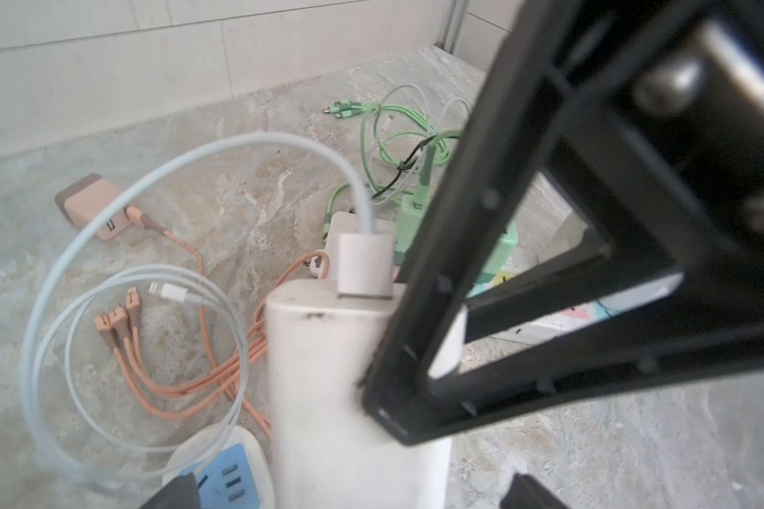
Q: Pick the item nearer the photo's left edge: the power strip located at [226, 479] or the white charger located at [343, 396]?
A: the power strip
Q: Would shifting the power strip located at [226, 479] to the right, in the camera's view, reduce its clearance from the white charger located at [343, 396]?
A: yes
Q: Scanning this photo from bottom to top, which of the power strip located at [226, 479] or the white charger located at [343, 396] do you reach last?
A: the white charger
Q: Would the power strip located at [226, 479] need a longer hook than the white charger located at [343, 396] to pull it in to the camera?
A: yes
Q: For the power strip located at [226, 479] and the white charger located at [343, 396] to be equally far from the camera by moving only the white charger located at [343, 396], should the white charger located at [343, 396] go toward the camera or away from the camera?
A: away from the camera
